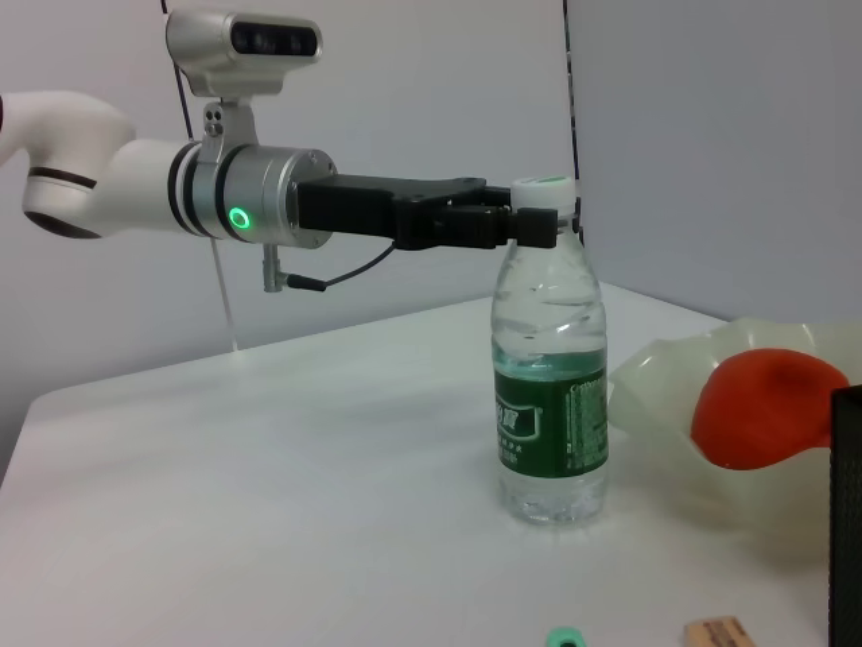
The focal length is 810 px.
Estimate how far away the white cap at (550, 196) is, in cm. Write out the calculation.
Real span: about 3.2 cm
Endpoints: (511, 196), (577, 196)
Apparent span = 577 - 511 = 66 px
Depth = focal length * real span / apparent span = 810 * 3.2 / 66 = 39.3 cm
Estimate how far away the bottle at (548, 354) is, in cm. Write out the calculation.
Real span: about 18.0 cm
Endpoints: (546, 178), (551, 522)
Apparent span = sqrt((551 - 546)^2 + (522 - 178)^2) = 344 px
Depth = focal length * real span / apparent span = 810 * 18.0 / 344 = 42.4 cm
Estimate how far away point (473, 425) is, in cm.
57.9
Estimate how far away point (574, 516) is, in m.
0.43
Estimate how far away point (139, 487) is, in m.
0.55
